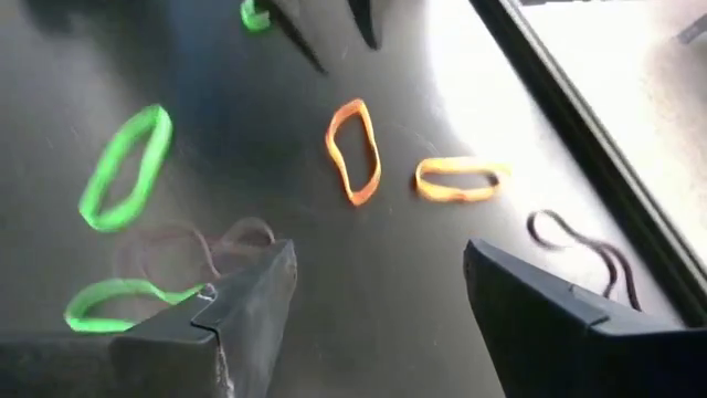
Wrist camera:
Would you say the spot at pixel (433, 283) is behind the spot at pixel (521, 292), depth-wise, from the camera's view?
Yes.
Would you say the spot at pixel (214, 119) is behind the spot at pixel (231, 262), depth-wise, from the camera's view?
Yes.
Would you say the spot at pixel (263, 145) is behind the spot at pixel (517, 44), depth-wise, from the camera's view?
No.
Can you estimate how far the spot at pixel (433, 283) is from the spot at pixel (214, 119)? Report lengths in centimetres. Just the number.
17.7
